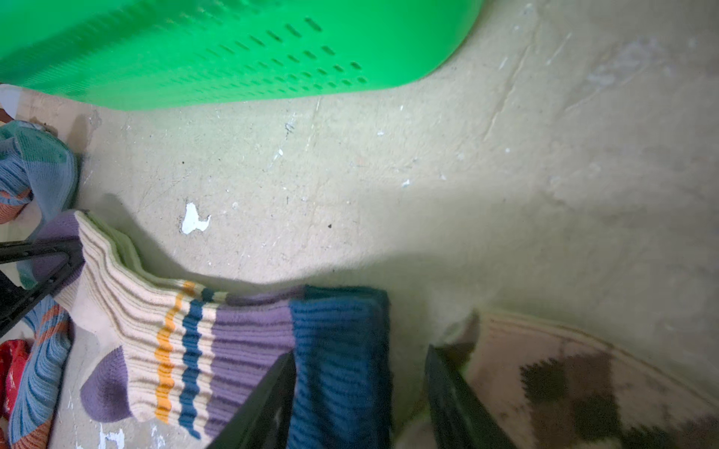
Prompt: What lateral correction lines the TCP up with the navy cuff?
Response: 0.9cm to the left

